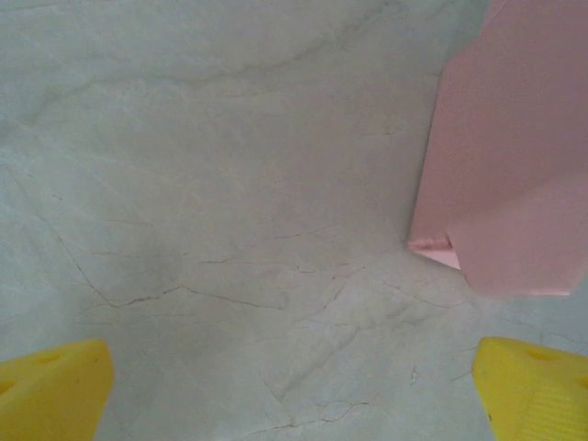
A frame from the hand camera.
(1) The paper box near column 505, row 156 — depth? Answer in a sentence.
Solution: It's roughly 17.4 cm from the lens.
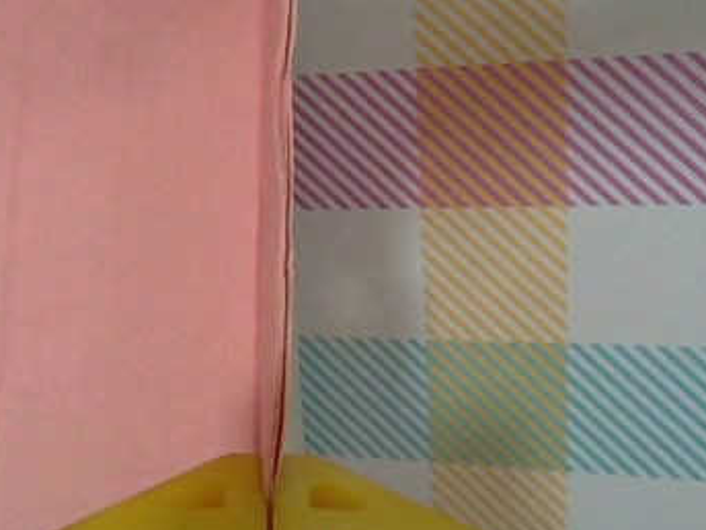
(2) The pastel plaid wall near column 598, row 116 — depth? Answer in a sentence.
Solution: It's roughly 48.6 cm from the lens.
